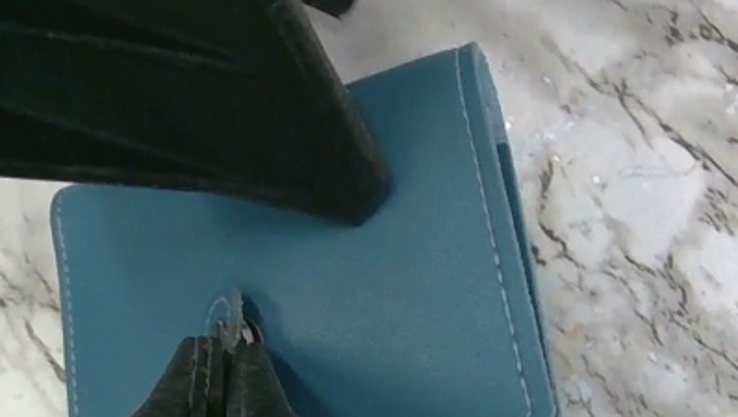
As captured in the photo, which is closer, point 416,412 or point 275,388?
point 275,388

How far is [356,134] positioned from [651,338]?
123 millimetres

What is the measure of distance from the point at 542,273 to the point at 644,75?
60 mm

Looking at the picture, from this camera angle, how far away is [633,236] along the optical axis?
0.741ft

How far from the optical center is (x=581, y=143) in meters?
0.23

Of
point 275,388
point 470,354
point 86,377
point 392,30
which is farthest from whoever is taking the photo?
point 392,30

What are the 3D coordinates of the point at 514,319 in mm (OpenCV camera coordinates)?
(24, 19, 138)

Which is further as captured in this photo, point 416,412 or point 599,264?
point 599,264

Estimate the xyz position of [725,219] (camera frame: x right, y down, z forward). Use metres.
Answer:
(0.091, 0.003, 0.221)

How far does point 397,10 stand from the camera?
0.25 metres

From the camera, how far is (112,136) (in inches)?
5.07

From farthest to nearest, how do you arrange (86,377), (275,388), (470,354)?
(86,377), (470,354), (275,388)

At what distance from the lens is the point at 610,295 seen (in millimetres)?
225

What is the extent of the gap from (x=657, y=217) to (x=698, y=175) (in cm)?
1.5

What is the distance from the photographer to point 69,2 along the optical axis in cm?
11.4

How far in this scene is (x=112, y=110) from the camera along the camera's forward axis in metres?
0.13

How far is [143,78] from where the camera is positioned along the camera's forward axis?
123mm

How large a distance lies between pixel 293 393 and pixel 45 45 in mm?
74

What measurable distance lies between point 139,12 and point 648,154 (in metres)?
0.15

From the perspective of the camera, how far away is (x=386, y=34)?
9.76 inches

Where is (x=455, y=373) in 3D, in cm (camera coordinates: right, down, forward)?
(1.4, 2.8, 13.8)

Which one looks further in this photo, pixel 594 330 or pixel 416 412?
pixel 594 330
